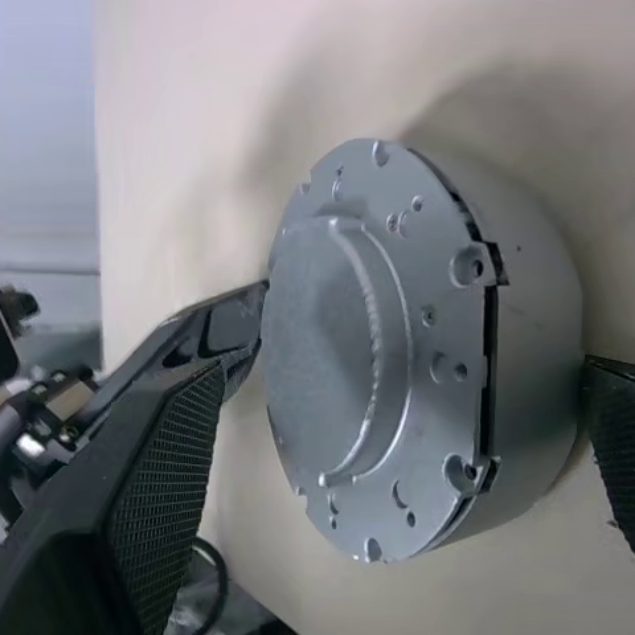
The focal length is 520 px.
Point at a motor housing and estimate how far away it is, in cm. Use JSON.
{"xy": [523, 331], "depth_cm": 8.3}
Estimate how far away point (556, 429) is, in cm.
9.1
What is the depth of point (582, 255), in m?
0.104
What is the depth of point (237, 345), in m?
0.169
